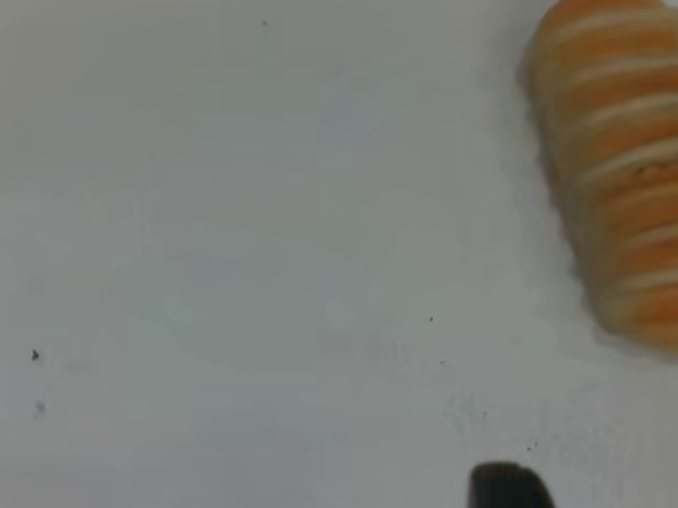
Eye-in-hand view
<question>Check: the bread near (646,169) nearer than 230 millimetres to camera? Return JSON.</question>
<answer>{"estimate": false}</answer>
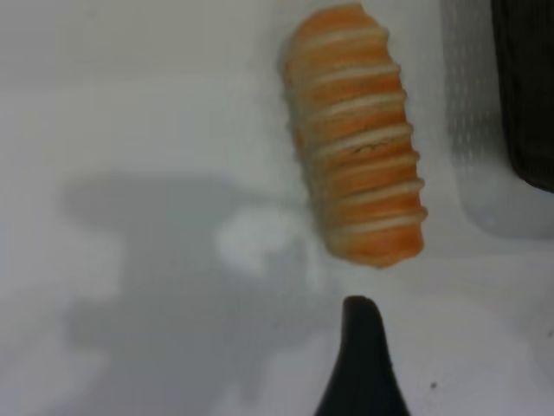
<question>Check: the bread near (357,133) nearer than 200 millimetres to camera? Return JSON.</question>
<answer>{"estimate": false}</answer>
